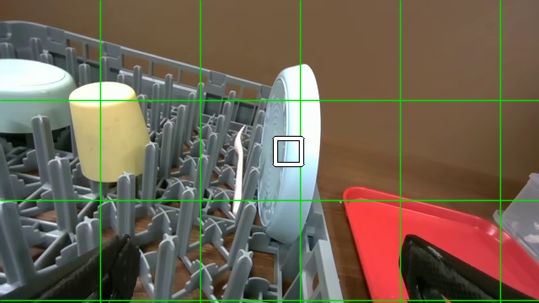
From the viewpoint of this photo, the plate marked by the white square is 0.207 m away.
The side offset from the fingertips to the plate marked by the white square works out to 0.015 m right.
